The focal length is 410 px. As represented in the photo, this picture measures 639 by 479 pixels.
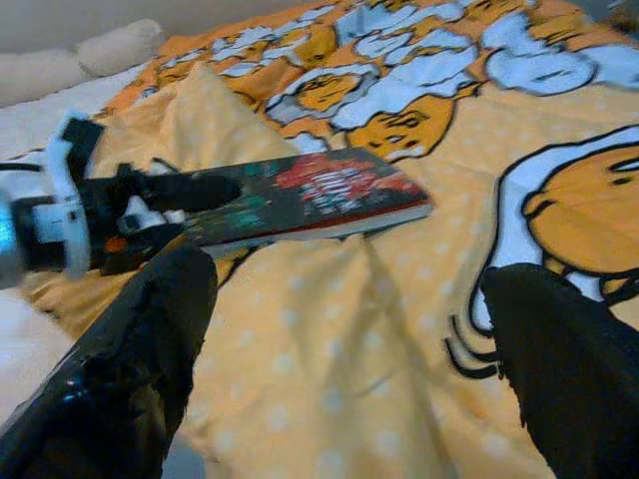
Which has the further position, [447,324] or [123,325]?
[447,324]

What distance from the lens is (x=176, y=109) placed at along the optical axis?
452 mm

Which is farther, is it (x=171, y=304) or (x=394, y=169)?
(x=394, y=169)

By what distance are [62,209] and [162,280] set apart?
0.672 feet

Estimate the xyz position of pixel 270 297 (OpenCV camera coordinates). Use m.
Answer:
(-0.031, 0.038, 0.253)

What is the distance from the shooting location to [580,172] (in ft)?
1.04

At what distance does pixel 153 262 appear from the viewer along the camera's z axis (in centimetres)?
8.8

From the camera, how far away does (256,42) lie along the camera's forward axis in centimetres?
96.5

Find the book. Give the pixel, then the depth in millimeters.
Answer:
[299, 201], 341 millimeters

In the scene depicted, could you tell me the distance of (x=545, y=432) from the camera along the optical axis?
7.8 cm

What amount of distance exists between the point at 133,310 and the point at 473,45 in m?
0.63

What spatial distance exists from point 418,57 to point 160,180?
0.46 metres

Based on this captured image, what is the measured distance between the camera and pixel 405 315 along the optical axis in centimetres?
26.8

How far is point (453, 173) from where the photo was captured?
36.4 centimetres

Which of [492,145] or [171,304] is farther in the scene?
[492,145]

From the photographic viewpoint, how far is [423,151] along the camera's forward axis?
1.350 ft

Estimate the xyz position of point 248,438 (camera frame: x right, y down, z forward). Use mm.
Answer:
(-36, 102, 203)

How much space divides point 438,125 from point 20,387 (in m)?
0.46
